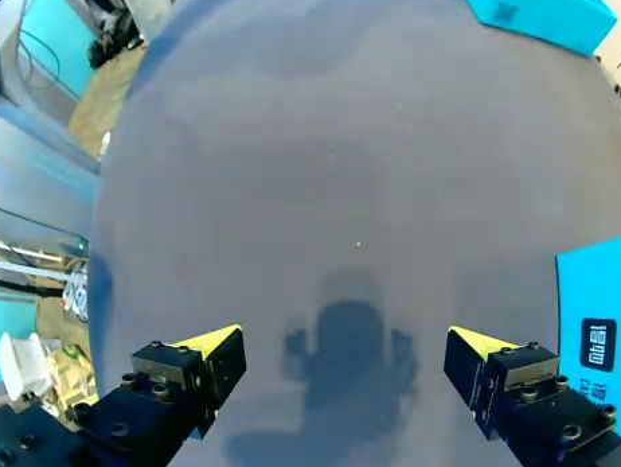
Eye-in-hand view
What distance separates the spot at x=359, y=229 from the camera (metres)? The spot at x=359, y=229 appears at a camera distance of 0.288 m.
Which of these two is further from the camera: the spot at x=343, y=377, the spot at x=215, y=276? Between the spot at x=343, y=377 and the spot at x=215, y=276, the one lying at greater depth is the spot at x=215, y=276.
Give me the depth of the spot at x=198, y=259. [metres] The spot at x=198, y=259 lies at roughly 0.307 m from the camera.
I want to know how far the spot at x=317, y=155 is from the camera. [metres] Judging by eye, the spot at x=317, y=155 is 0.311 m from the camera.
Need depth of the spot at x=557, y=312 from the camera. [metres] The spot at x=557, y=312 is at a depth of 0.232 m.
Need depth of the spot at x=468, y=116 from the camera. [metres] The range from the camera to the spot at x=468, y=116 is 0.295 m.
